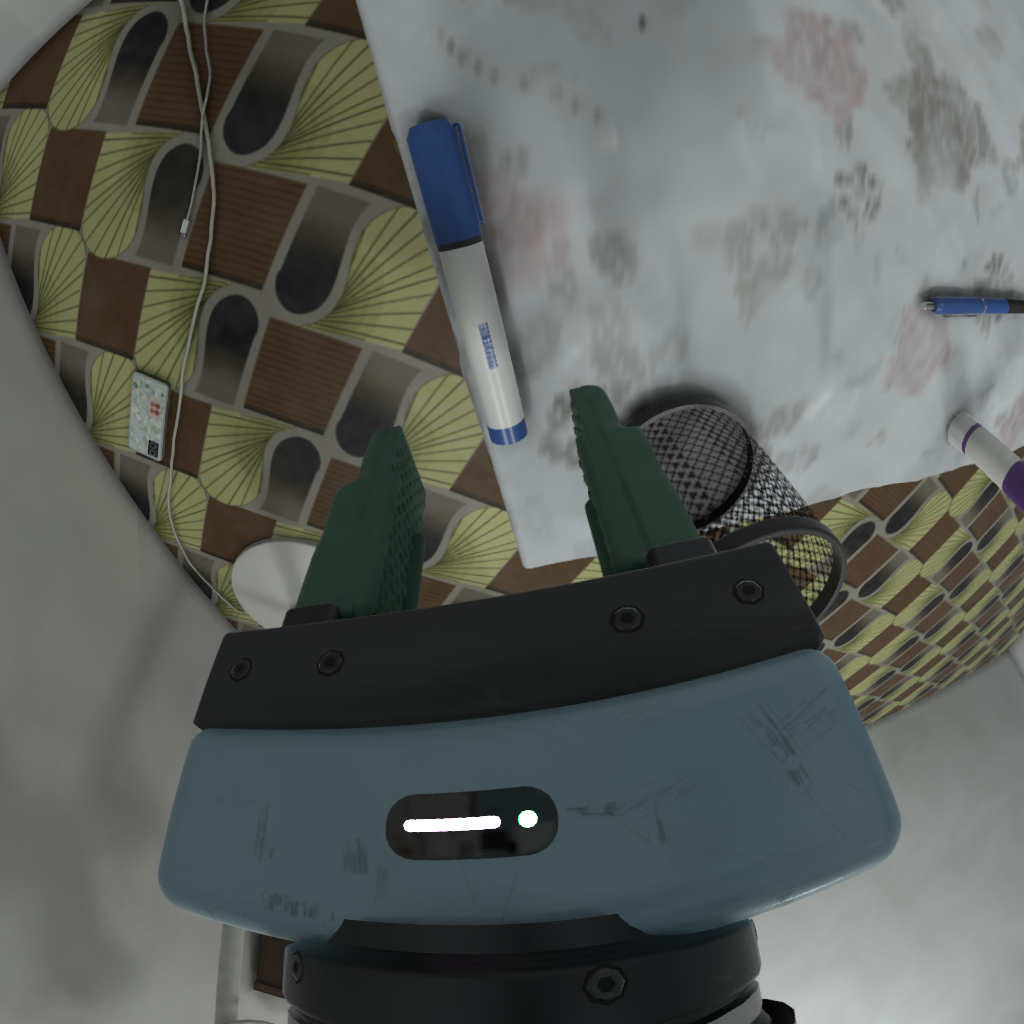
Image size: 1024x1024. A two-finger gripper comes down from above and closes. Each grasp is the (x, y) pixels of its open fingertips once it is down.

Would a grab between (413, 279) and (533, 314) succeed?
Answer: Yes

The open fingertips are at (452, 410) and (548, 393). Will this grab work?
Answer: No

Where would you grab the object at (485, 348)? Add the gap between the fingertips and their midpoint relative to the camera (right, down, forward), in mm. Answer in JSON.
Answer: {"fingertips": [[425, 298], [521, 276]], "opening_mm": 39, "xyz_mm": [-15, -89, 173]}

